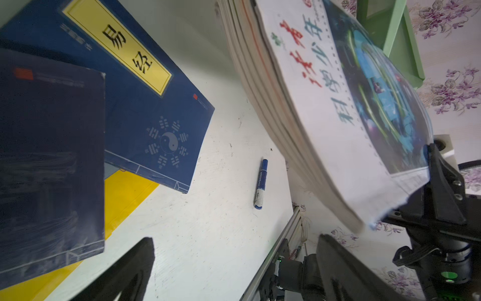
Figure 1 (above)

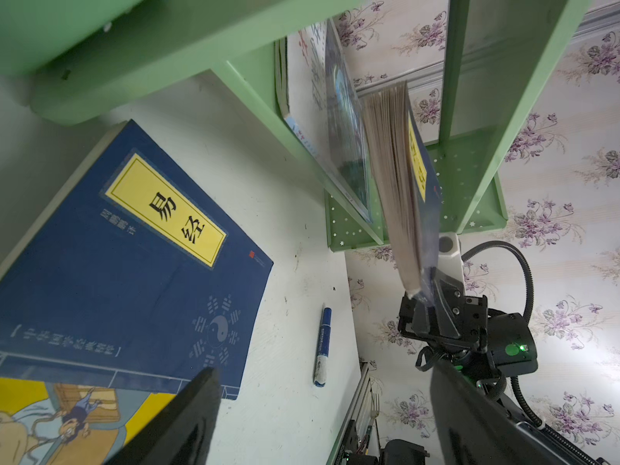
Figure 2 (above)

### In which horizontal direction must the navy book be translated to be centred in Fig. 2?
Right

